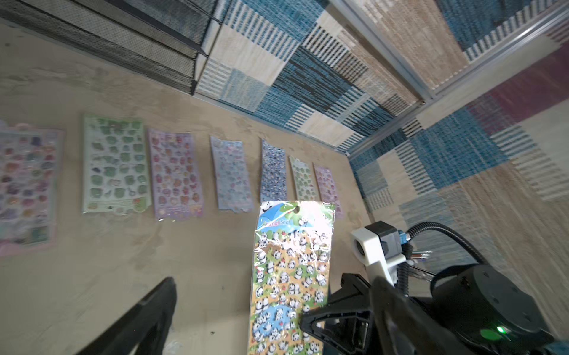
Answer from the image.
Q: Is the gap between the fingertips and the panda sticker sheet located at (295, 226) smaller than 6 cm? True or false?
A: false
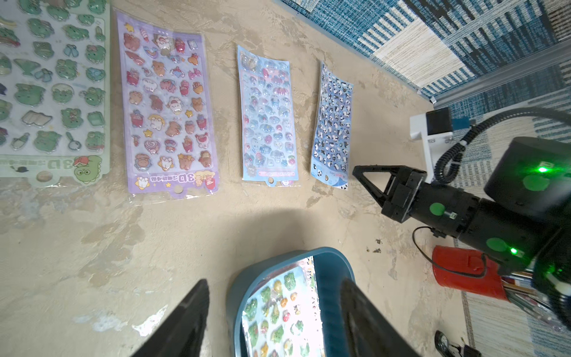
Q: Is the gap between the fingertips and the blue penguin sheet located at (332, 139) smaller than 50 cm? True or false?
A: true
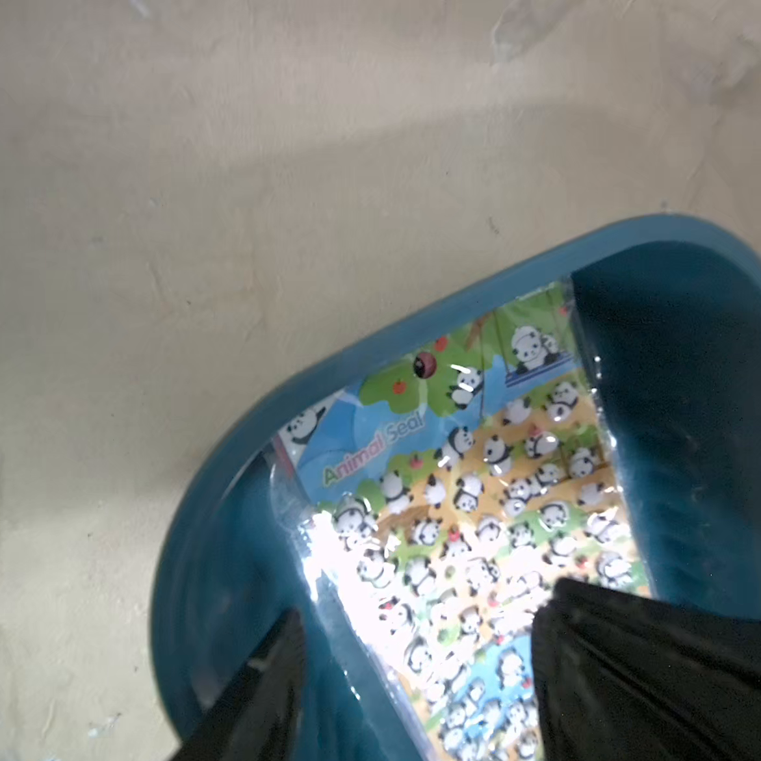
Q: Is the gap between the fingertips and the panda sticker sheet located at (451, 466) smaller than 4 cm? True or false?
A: false
